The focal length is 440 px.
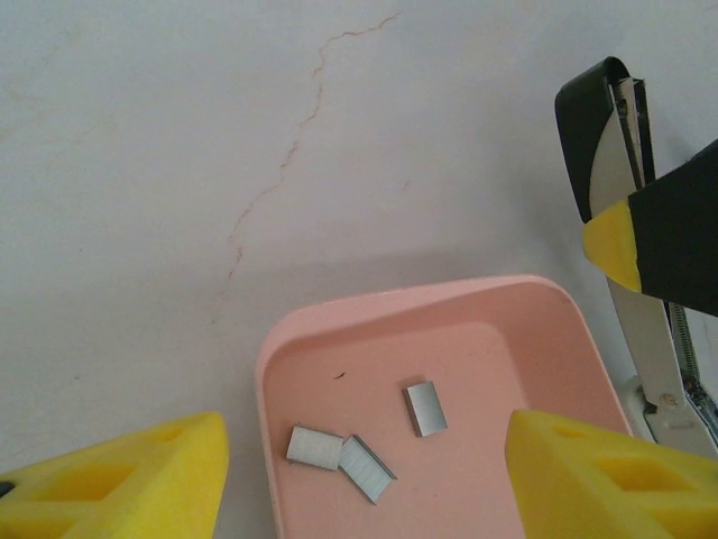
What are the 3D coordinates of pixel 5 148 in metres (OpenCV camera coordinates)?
(-0.145, -0.049, 0.178)

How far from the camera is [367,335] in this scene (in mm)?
185

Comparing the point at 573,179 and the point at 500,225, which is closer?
the point at 573,179

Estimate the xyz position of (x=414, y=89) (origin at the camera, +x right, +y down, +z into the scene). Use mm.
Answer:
(33, -107, 262)

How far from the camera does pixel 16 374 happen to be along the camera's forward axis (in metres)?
0.15

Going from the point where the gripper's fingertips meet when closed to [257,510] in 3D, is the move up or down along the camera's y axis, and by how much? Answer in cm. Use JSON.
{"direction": "down", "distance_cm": 5.1}

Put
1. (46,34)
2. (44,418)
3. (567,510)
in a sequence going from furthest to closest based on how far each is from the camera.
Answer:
(46,34) → (44,418) → (567,510)

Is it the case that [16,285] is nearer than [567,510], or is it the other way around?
[567,510]

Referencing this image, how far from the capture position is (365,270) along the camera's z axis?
0.21 metres

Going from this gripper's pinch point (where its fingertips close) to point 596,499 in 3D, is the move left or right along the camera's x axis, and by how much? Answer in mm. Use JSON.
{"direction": "right", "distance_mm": 31}

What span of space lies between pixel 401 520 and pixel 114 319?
0.437ft

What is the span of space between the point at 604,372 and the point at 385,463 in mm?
92

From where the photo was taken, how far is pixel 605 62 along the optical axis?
0.18 m

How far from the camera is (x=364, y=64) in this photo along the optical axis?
0.26 metres

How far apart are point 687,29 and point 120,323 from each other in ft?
1.67

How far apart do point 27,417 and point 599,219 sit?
0.719 ft

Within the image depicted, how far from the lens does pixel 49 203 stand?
0.574ft

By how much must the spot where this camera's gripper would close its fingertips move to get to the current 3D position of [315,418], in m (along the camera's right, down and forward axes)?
(-0.019, 0.024, 0.079)

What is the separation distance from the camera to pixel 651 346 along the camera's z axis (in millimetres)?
193

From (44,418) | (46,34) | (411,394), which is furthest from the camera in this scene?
(46,34)

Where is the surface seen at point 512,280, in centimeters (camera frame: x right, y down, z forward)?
(6.1, 0.4, 17.5)

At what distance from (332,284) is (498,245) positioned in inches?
3.78

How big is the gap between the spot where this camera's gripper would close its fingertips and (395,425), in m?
0.09

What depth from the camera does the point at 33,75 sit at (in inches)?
7.63

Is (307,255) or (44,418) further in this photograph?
(307,255)

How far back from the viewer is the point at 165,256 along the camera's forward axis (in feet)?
0.59

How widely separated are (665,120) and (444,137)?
20.1 centimetres
